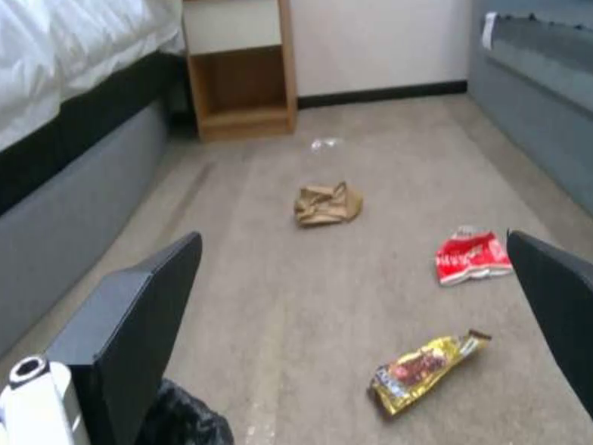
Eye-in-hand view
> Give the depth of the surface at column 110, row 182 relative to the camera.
104.5 cm.
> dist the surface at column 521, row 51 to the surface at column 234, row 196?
94.4 cm.
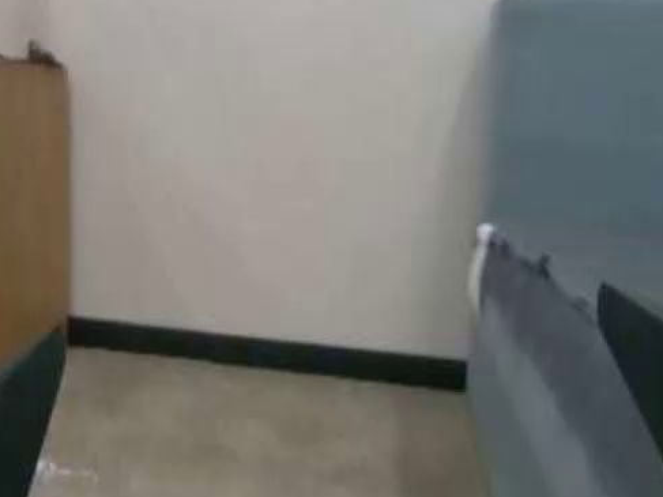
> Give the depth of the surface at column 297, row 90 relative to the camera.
129.9 cm.
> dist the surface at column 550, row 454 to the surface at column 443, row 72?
80.5 cm.
